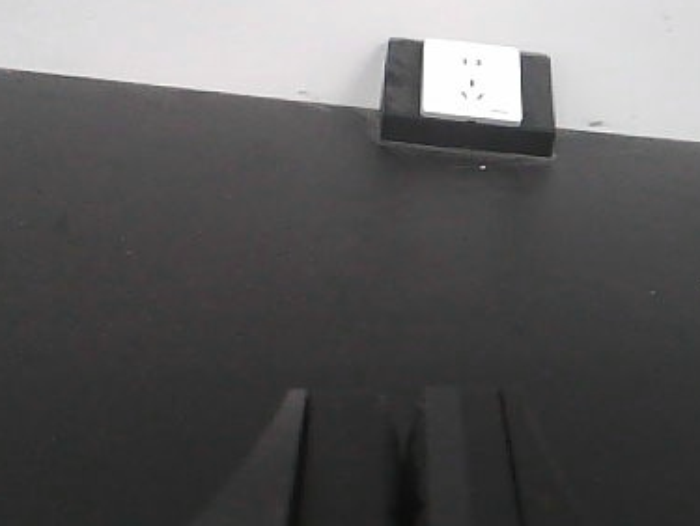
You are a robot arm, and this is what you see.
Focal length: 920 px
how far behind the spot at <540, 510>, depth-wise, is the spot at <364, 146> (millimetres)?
It's 649 mm farther away.
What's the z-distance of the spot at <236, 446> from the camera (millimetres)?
It's 388 mm away.
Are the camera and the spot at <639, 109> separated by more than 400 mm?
Yes.
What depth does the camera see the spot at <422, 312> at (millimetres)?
The spot at <422, 312> sits about 505 mm away.
